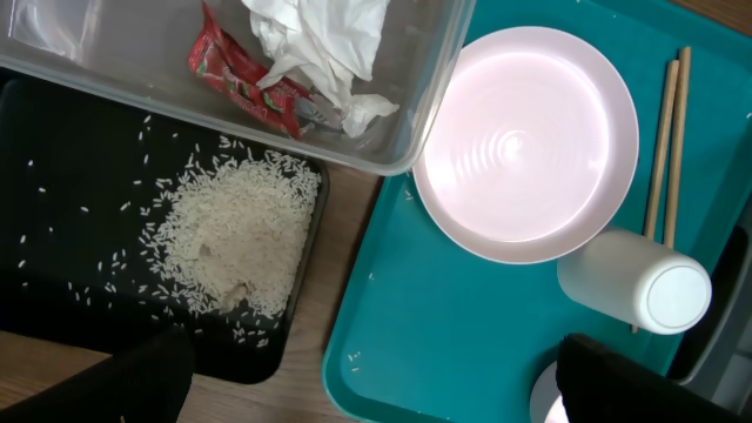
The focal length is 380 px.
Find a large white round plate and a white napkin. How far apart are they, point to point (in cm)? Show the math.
Large white round plate: pixel (525, 165), depth ≈ 32.1 cm
White napkin: pixel (320, 34), depth ≈ 25.0 cm
Difference across the image ≈ 18.0 cm
Depth difference = 32.1 - 25.0 = 7.1 cm
Total distance = √(difference across the image² + depth difference²) = √(18.0² + 7.1²) = 19.3 cm
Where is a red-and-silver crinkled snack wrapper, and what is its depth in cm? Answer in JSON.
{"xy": [220, 64], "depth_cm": 25.2}
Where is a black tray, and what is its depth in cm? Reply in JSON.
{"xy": [68, 129], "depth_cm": 29.3}
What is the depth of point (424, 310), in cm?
33.4
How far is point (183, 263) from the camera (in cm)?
31.2
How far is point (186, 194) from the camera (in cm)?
30.4
